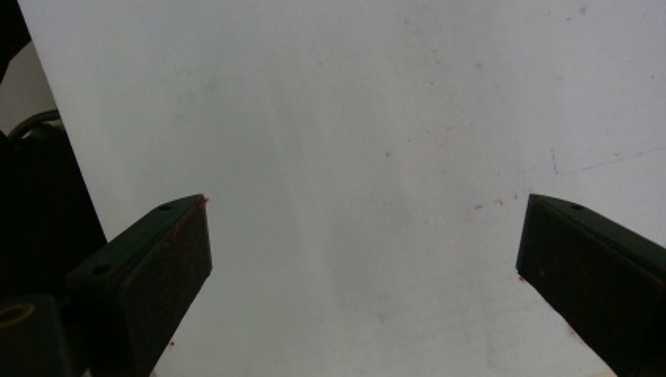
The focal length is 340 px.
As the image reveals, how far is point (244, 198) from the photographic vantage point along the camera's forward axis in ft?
0.748

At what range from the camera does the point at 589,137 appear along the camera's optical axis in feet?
0.704

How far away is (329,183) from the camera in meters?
0.224

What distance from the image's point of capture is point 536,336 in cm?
23.1

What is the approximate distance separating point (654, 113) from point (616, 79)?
0.032 m

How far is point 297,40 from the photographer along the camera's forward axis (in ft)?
0.695

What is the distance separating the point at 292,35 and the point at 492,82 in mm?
128

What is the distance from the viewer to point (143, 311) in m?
0.064

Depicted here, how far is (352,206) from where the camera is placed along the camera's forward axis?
224 mm

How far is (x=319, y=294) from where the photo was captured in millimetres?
232

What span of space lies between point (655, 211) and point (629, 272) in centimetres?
21.9

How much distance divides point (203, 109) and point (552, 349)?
285mm

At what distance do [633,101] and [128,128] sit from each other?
1.063 feet

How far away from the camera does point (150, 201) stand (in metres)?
0.232

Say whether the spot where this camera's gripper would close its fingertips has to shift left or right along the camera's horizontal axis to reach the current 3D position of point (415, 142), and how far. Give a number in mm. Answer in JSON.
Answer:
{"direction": "right", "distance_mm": 44}

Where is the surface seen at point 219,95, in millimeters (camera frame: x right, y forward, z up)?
(-73, 220, 60)

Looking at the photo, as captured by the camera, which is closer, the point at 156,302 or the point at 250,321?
the point at 156,302

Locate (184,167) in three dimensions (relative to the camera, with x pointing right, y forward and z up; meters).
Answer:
(-0.098, 0.227, 0.014)

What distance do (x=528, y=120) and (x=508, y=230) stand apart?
0.072 metres

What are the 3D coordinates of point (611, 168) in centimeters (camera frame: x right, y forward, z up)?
(17.8, 21.6, 1.2)

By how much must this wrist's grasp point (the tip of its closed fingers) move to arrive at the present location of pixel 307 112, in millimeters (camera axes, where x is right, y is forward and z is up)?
(-25, 106, 55)

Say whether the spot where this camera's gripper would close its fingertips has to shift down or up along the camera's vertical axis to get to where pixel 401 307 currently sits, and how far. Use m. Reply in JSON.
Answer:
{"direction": "down", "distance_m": 0.074}

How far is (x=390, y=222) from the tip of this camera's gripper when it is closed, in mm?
117

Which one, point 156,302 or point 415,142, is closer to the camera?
point 156,302

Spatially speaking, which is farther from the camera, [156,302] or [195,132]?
[195,132]
